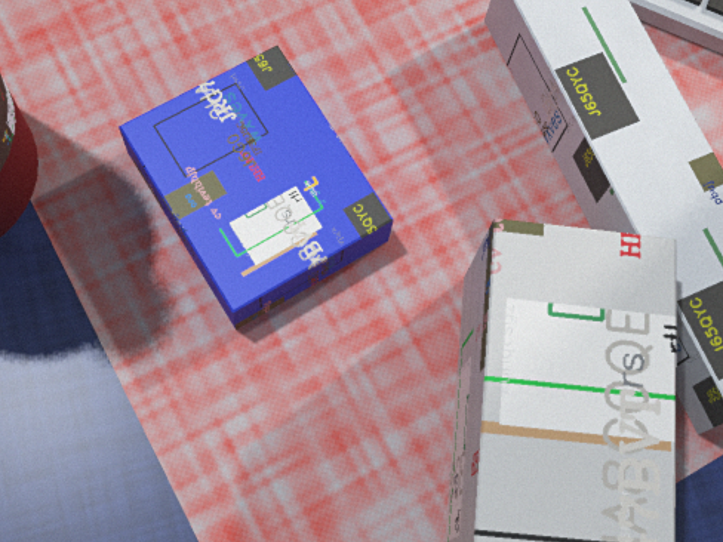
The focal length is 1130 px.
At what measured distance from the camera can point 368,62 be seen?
0.47m

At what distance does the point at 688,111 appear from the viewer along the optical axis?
42.9 cm

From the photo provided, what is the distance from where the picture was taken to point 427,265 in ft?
1.46

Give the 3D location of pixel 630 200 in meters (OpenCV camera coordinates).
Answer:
(0.101, -0.026, 0.417)

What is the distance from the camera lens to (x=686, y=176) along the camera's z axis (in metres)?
0.42

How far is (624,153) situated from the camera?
422mm

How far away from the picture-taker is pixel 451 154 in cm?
46.1

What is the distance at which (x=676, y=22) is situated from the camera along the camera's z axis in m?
0.47

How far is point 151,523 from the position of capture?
0.41 metres

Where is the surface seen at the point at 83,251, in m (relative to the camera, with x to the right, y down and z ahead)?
(-0.106, -0.008, 0.440)

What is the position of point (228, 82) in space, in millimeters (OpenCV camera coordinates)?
(-51, -73, 434)

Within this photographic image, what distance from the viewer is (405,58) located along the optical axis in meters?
0.47
